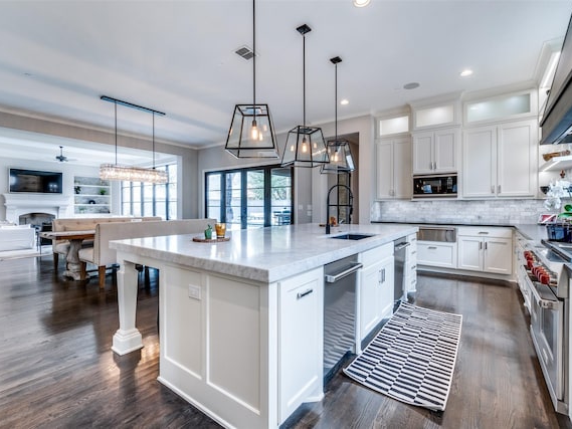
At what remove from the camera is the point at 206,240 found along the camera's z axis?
210 cm

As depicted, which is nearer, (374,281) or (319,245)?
(319,245)

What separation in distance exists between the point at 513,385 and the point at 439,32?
3.11 metres

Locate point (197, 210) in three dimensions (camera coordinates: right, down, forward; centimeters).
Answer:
(-251, -12, 821)

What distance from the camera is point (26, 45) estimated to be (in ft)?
10.1

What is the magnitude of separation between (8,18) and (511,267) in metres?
6.51

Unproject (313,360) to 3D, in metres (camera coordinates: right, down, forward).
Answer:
(0.15, 0.82, 1.64)

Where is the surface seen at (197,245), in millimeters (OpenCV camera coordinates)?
(-589, 207, 1926)

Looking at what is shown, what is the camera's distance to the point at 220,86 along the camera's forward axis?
4.18m

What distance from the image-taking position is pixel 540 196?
13.6ft

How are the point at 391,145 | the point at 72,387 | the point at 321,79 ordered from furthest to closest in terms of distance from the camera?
the point at 391,145, the point at 321,79, the point at 72,387

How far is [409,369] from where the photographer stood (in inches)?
80.0

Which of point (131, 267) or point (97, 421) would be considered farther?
point (131, 267)

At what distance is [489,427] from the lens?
1.50m

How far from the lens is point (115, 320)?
2.91 m

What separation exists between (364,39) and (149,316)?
12.0ft

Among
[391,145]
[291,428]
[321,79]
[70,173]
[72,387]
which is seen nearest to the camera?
[291,428]

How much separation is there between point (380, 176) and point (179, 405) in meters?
4.81

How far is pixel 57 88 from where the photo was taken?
4135mm

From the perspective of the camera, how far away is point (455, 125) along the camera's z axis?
463 cm

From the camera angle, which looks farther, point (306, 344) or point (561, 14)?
point (561, 14)

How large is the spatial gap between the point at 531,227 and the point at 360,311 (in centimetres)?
298

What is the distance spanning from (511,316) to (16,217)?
12645mm
